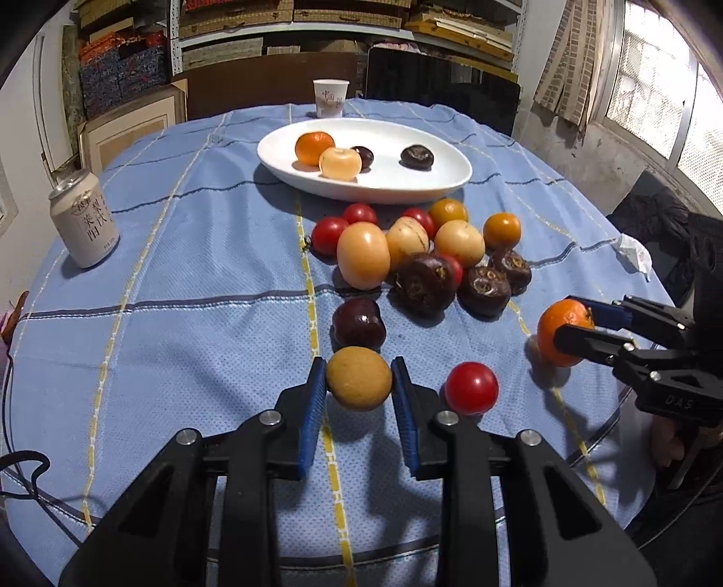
distant one of point <417, 75>, the blue checked tablecloth near <190, 325>: point <417, 75>
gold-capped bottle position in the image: not in frame
small tan round fruit position in the image: <358, 378>
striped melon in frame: 0
camera depth of point <549, 402>: 144 mm
